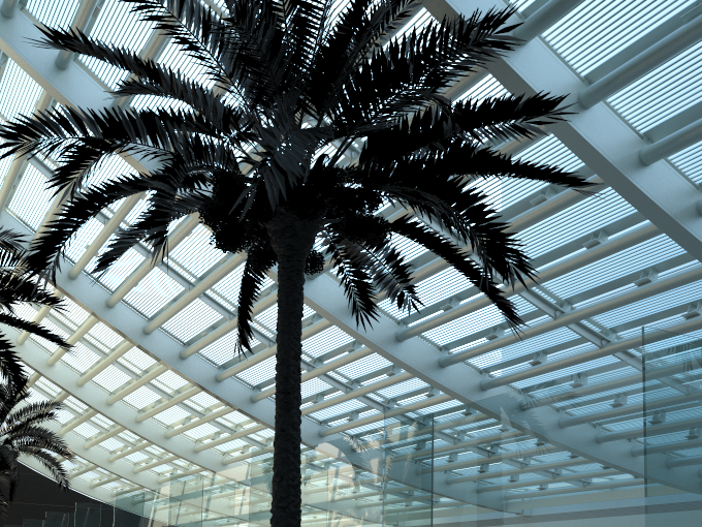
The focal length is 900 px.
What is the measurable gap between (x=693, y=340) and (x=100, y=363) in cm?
1902

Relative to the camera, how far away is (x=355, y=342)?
56.1 feet

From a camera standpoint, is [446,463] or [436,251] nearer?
[446,463]

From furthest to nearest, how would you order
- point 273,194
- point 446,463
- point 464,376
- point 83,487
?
1. point 83,487
2. point 464,376
3. point 446,463
4. point 273,194

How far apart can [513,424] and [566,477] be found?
75 cm

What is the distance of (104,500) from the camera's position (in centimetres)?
3571

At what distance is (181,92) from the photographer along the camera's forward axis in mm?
8105

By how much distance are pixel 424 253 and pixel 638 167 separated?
421 cm

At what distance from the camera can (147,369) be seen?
22543mm

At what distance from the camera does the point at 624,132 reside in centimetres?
1032

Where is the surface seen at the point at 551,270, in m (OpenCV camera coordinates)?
(2.68, 0.12, 12.49)

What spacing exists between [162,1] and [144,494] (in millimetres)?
9584

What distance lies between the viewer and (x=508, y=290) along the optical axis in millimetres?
13212

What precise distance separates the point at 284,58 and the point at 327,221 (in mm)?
1421

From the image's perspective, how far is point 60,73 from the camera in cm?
1389

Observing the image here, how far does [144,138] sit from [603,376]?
4.32 metres

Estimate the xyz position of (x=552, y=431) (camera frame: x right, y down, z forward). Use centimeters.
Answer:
(150, 123, 666)

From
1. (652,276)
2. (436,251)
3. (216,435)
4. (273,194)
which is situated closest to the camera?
(273,194)

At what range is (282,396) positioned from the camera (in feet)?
26.0

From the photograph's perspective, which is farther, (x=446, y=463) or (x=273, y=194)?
(x=446, y=463)

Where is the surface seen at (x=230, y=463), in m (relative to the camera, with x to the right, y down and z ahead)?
(-3.51, 5.72, 25.72)

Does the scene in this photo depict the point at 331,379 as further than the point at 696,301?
Yes

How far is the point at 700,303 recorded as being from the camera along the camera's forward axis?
1266cm
